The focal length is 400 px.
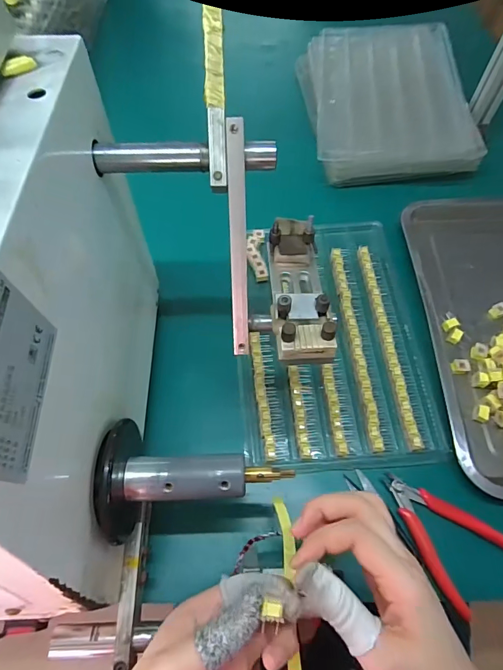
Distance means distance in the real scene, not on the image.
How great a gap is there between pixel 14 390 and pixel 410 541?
35.4 centimetres

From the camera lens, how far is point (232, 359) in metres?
0.466

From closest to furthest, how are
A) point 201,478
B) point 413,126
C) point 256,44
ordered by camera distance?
point 201,478, point 413,126, point 256,44

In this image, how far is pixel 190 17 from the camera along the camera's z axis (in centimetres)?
81.7

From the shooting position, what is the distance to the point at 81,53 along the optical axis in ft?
0.851

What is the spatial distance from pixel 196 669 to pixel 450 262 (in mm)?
490

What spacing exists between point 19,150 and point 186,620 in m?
0.280

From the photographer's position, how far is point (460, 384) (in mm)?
433

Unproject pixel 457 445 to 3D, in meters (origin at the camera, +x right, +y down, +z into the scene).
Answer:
(0.203, 0.110, 0.392)

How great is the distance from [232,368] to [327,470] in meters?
0.151

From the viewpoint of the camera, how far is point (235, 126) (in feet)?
0.878

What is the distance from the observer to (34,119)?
21.7 centimetres

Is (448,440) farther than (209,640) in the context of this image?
Yes

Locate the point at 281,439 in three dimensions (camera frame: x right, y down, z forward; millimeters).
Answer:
(31, 109, 414)

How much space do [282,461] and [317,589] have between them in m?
0.186

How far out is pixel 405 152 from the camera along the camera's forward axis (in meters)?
0.524

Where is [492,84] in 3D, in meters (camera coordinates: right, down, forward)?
(0.326, -0.339, 0.537)

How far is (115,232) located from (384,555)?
0.296 metres

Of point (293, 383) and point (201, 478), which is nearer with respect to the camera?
point (201, 478)

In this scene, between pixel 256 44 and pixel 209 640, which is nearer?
pixel 209 640

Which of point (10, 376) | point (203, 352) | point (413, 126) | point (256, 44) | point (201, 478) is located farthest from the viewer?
point (256, 44)

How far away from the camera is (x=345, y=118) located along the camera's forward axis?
0.566 metres

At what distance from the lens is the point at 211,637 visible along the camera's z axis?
0.215 metres
